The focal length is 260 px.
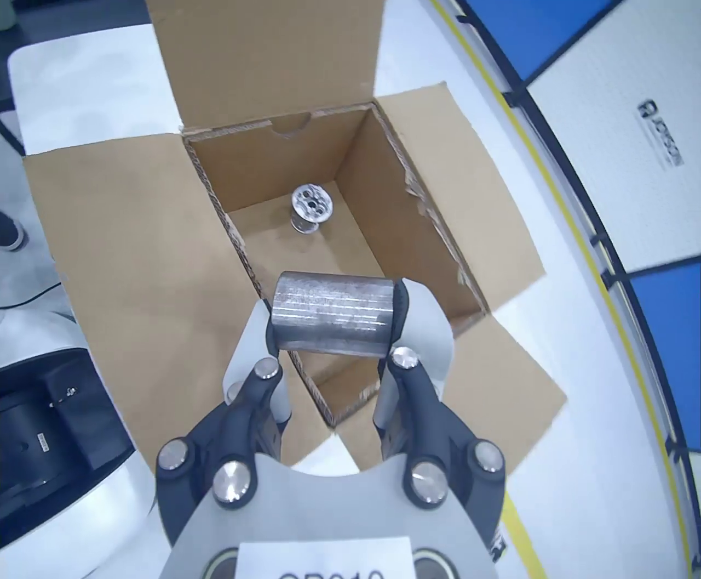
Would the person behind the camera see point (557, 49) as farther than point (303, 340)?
Yes

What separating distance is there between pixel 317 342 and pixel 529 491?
5.475ft

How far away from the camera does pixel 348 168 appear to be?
41.2cm

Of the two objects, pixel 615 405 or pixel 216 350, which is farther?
pixel 615 405

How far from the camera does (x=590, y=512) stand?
1301mm

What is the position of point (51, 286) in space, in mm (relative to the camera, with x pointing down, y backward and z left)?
(-24, -625, 730)

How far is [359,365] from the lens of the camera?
1.232 ft

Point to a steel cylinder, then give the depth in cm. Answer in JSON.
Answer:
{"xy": [328, 313], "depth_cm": 10.8}

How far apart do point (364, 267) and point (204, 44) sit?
33.1cm

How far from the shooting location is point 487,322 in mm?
305

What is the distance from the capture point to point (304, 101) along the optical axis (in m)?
0.279

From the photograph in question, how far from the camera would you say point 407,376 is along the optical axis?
0.267ft

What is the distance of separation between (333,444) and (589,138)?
2328 millimetres

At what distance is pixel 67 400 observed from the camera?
56.4 centimetres

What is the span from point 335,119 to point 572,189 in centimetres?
225.5

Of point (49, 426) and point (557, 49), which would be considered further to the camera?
point (557, 49)

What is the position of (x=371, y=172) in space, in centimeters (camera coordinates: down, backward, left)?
(-17.3, -37.4, -4.2)

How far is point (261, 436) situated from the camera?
7.5 cm
